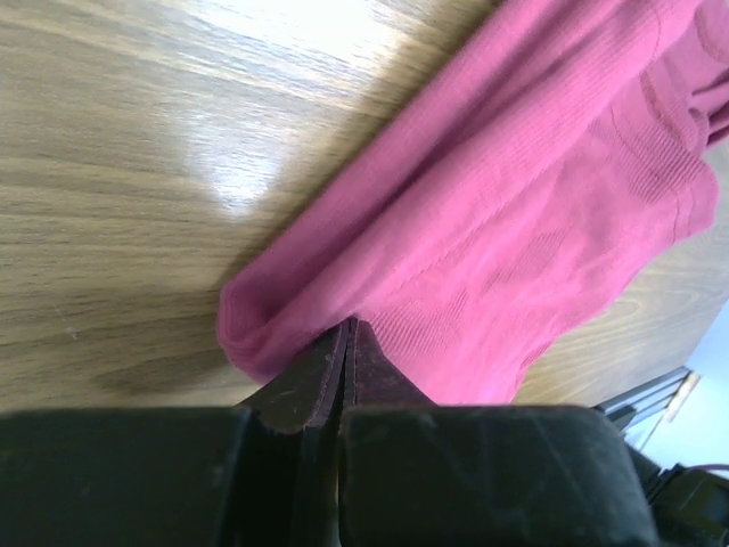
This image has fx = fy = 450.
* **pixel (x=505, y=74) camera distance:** 0.141 m
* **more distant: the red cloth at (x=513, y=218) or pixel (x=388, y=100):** The red cloth at (x=513, y=218)
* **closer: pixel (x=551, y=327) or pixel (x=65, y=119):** Pixel (x=65, y=119)
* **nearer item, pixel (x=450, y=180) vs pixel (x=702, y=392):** Pixel (x=450, y=180)
